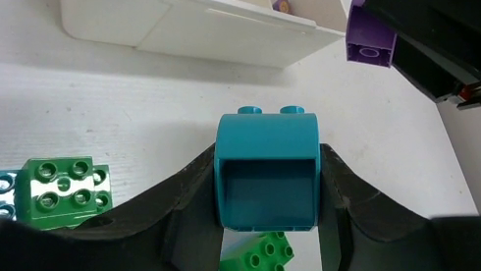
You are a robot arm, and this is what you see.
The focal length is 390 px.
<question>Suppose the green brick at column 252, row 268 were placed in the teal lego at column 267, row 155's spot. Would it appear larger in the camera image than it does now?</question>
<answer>Yes.</answer>
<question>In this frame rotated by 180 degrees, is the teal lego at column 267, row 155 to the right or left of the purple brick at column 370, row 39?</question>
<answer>Right.</answer>
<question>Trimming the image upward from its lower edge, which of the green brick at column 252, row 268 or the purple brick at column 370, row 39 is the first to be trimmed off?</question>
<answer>The green brick.</answer>
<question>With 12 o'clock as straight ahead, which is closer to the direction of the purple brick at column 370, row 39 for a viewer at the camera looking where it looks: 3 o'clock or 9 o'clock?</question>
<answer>3 o'clock.</answer>
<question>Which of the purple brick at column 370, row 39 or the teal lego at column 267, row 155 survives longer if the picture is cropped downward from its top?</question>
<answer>The teal lego.</answer>
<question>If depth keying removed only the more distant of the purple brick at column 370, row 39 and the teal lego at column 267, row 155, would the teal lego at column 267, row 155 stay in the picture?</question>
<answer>Yes.</answer>
